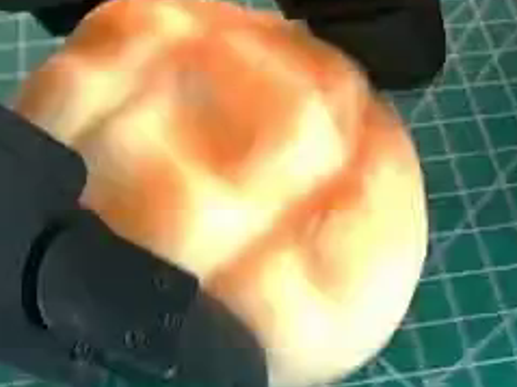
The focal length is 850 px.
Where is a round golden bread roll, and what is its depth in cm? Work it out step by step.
Pixel: (230, 182)
Edge pixels: (100, 6), (398, 322)
Apparent span = √((398 − 100)² + (322 − 6)²) = 434 px
Real span ≈ 7.3 cm
Distance from the camera = focal length × real span / apparent span = 850 × 7.3 / 434 = 14.3 cm
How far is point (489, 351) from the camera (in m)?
0.166
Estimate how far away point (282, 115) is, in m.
0.138
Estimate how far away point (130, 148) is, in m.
0.133
